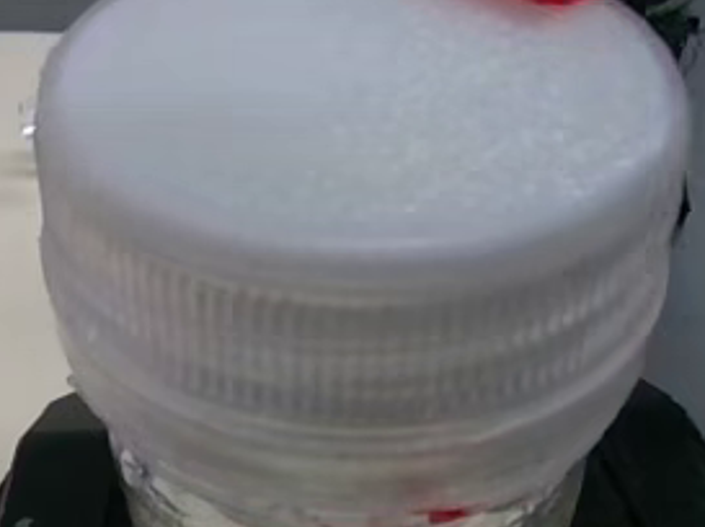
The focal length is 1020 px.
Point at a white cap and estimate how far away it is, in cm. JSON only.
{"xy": [362, 189], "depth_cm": 5.2}
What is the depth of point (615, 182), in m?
0.053
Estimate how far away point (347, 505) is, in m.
0.056
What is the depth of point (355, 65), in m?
0.060
